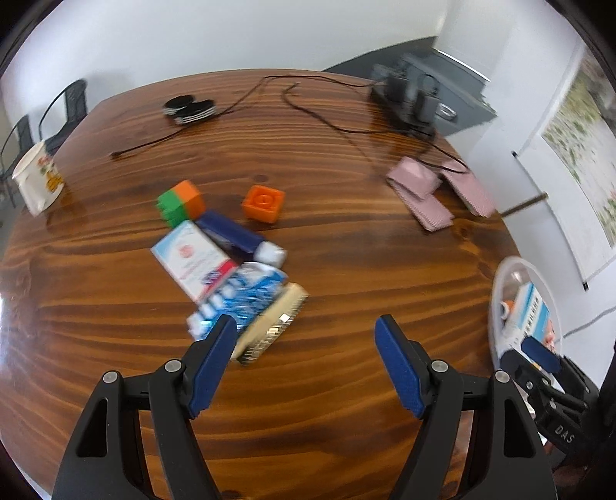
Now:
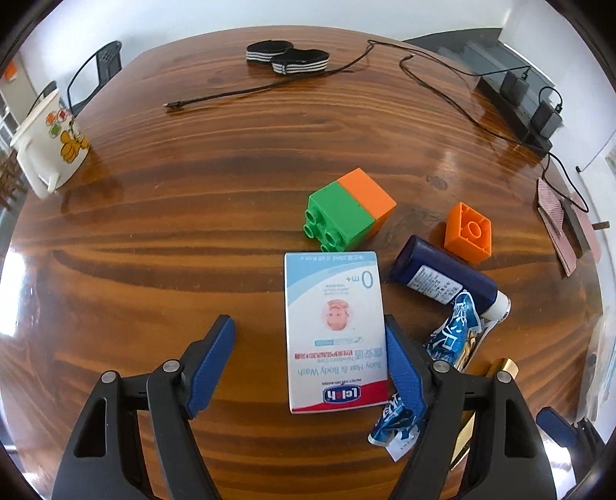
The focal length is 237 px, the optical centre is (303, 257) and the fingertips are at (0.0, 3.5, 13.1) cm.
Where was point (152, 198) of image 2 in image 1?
[99, 211]
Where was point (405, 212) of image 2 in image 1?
[225, 199]
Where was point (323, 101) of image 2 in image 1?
[200, 141]
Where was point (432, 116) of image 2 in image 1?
[283, 132]
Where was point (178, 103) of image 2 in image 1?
[117, 152]
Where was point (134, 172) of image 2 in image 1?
[91, 198]
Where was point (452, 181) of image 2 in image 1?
[274, 174]
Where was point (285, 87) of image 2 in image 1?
[182, 133]
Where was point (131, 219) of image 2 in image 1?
[88, 223]
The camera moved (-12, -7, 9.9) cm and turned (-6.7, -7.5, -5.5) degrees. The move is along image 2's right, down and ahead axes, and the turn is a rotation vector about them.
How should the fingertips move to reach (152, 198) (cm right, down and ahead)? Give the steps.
Match in image 1: (99, 211)
Lens distortion: too large to triangulate
Depth by eye ~ 15.0 cm
Right of the camera ~ -11.6 cm
Down from the camera ~ -4.5 cm
From the fingertips = (right, down, depth) - fingertips = (-11.6, -4.5, 15.0) - (0.0, 3.5, 13.1) = (-11.6, -8.0, 1.9) cm
Between the fingers? no
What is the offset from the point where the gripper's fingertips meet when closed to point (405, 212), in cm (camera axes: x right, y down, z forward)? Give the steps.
Match in image 1: (225, 199)
Lens distortion: too large to triangulate
Depth by eye ~ 15.6 cm
Right of the camera ~ 7.2 cm
Down from the camera ~ -3.2 cm
From the fingertips = (right, down, depth) - fingertips = (7.2, -3.2, 15.6) - (0.0, 3.5, 13.1) = (7.2, -6.7, 2.5) cm
Between the fingers? no
